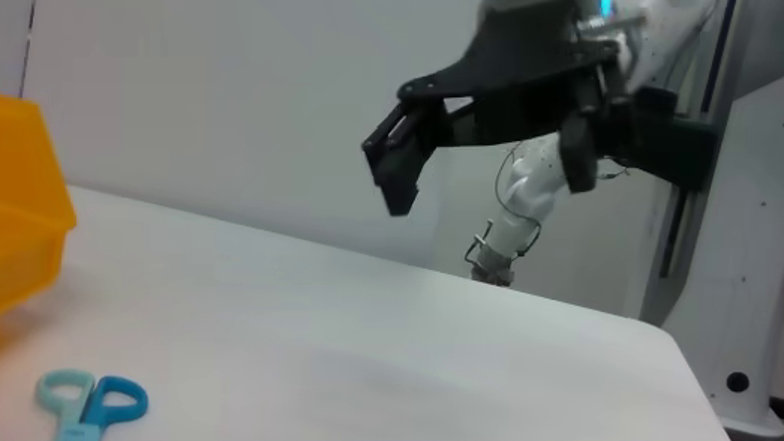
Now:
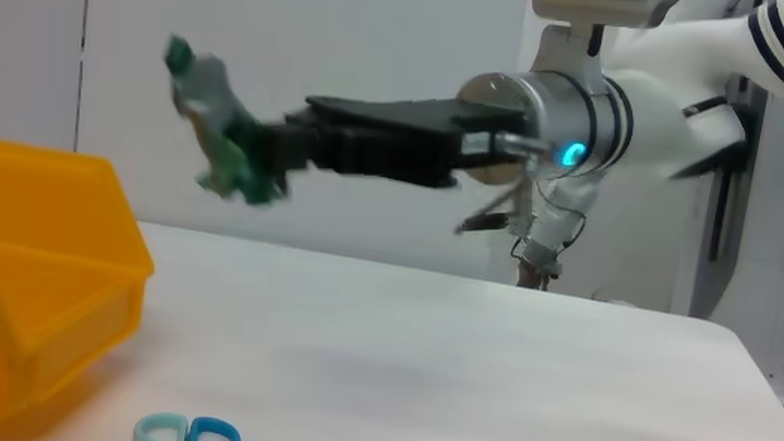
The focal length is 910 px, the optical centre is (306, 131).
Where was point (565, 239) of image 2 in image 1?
[519, 247]
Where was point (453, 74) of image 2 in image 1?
[410, 58]
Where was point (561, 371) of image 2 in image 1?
[491, 359]
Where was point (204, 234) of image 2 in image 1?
[146, 204]
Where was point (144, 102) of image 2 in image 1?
[94, 65]
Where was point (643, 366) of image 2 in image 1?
[575, 361]
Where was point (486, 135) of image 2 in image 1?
moved
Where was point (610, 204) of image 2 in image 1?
[568, 216]
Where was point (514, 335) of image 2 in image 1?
[449, 322]
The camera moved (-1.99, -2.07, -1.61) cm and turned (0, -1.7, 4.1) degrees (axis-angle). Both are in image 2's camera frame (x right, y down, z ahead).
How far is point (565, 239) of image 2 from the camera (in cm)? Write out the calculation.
Same point in image 1: (519, 247)
Lens distortion: small
Corrected for the turn = (519, 247) rotated by (0, 1.7, -4.1) degrees = (556, 231)
Disparity in x = 556 - 565 = -9 px, too small to triangulate
Depth ~ 202.1 cm
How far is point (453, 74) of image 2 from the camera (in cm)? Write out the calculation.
Same point in image 1: (410, 58)
Lens distortion: small
Corrected for the turn = (410, 58) rotated by (0, 1.7, -4.1) degrees = (432, 49)
Disparity in y = 49 - 74 = -25 px
Pixels from centre = 49 - 131 = -82 px
Depth = (focal length * move down - pixels from centre * move ahead) / disparity = (910 * (-2.07) - (-82) * (-1.61)) / (-25) = (-1883.7 - 132.02) / (-25) = -2015.72 / (-25) = 80.6 cm
